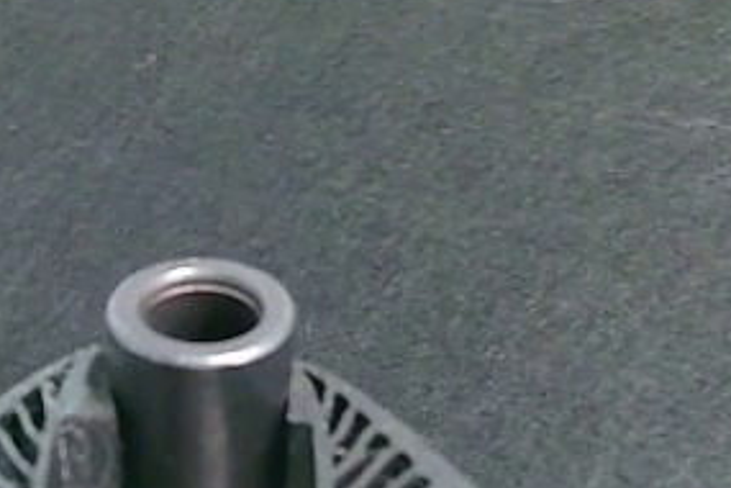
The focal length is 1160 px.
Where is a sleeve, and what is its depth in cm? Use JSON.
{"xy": [201, 468], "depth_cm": 12.2}
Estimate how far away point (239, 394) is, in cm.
11.8
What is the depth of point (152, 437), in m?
0.121
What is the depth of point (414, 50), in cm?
32.7
